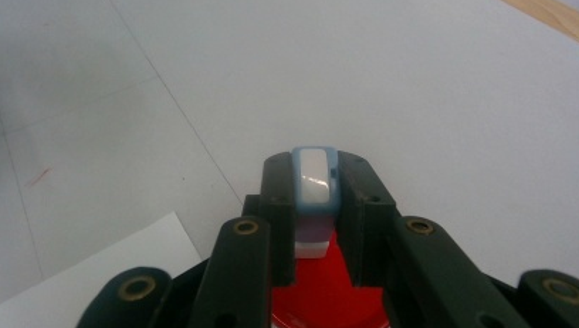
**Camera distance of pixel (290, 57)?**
22.1 cm

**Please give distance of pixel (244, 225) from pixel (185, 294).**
1.9 cm

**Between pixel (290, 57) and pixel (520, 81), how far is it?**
16.7 cm

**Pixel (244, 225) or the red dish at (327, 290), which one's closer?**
pixel (244, 225)

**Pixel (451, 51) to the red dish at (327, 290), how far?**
20.6 cm

